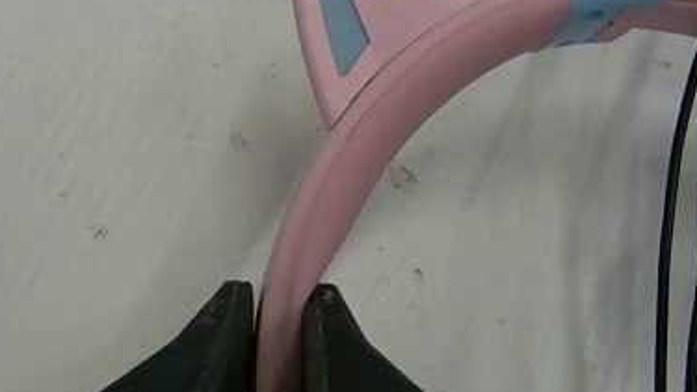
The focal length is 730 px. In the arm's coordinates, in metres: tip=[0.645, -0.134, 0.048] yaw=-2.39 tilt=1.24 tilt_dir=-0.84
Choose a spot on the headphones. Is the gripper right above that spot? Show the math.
Headphones: pixel (406, 8)
Going straight down, the gripper lands at: (277, 300)
Error right in the picture ~ 0.024 m
Error up in the picture ~ 0.052 m
Picture right, in the arm's axes = (cos(yaw), sin(yaw)) = (cos(-2.39), sin(-2.39)) = (-0.731, -0.683)
Picture up, in the arm's axes = (-sin(yaw), cos(yaw)) = (0.683, -0.731)
Move = error right * picture right + error up * picture up = 0.024 * (-0.731, -0.683) + 0.052 * (0.683, -0.731) = (0.018, -0.054) m
New position = tip + move = (0.645, -0.134) + (0.018, -0.054) = (0.663, -0.188) m
Distance to move = sqrt(0.018**2 + (-0.054)**2) = 0.057 m
Lined up (within 0.02 m)? 0.057 >= 0.02, so no
